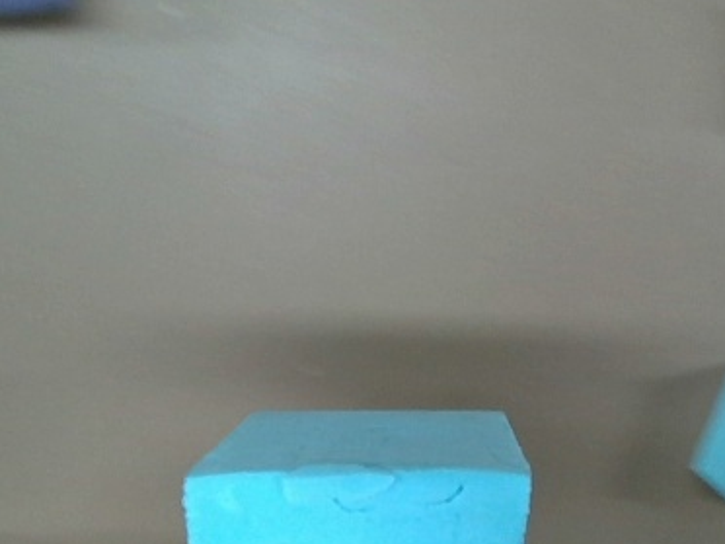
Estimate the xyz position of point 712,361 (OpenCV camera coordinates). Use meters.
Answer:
(0.183, 0.047, 0.383)

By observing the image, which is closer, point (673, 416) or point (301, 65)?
point (301, 65)

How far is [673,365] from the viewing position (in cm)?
38.2

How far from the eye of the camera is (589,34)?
0.361 meters

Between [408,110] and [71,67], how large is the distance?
156mm

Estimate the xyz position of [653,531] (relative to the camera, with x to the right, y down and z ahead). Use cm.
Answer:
(15.7, 14.0, 39.3)

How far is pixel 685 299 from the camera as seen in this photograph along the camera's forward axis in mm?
378

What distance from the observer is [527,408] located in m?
0.383

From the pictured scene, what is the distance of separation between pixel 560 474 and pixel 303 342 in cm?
15.2

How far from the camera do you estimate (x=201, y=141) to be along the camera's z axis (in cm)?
36.3

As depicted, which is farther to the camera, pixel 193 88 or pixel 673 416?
pixel 673 416

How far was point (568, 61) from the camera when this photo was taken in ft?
1.190

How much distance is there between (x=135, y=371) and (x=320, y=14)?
0.192 m

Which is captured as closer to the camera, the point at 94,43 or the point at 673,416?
the point at 94,43

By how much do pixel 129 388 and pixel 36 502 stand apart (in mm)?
75

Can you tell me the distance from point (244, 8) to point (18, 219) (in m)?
0.144

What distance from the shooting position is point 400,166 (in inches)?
14.44

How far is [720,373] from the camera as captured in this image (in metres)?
0.383

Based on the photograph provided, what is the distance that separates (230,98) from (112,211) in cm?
7.8

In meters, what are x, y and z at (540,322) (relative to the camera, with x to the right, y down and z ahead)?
(0.091, 0.026, 0.378)

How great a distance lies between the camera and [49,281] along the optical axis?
0.369m
